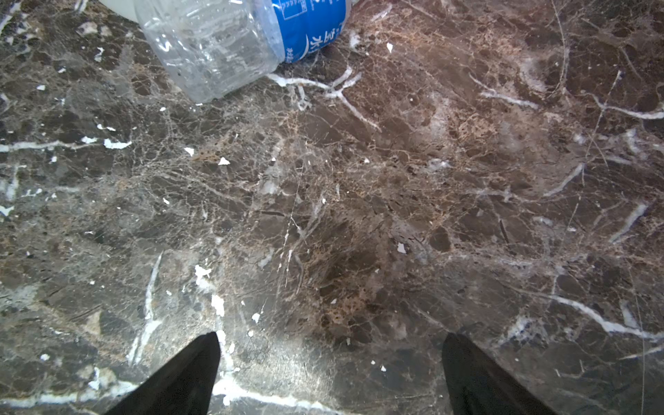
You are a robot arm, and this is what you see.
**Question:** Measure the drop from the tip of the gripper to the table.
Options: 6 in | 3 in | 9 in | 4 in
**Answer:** 3 in

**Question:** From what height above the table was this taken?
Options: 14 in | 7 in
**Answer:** 7 in

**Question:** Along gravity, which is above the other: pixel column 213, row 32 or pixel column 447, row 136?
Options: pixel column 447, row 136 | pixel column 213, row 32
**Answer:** pixel column 213, row 32

